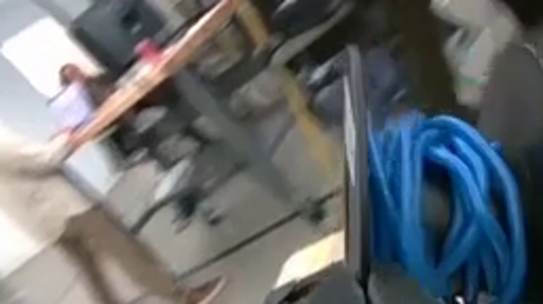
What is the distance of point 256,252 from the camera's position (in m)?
3.416

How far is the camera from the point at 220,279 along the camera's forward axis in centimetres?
346.6

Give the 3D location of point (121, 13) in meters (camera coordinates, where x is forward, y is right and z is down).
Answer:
(3.871, -0.826, -0.765)

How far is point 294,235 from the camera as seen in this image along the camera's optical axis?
323.7 cm

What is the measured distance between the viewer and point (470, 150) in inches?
5.11

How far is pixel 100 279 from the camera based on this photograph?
359.7 cm

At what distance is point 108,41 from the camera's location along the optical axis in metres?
3.801

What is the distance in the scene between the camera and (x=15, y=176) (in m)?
3.159

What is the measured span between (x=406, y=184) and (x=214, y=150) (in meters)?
3.791

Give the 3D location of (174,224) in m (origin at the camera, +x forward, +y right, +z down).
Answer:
(4.315, -0.602, 0.460)

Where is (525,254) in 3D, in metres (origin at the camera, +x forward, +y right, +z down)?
(0.124, 0.047, 0.019)

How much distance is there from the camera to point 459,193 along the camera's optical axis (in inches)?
4.98

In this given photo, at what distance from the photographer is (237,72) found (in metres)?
3.684

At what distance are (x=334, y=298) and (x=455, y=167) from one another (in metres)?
0.052
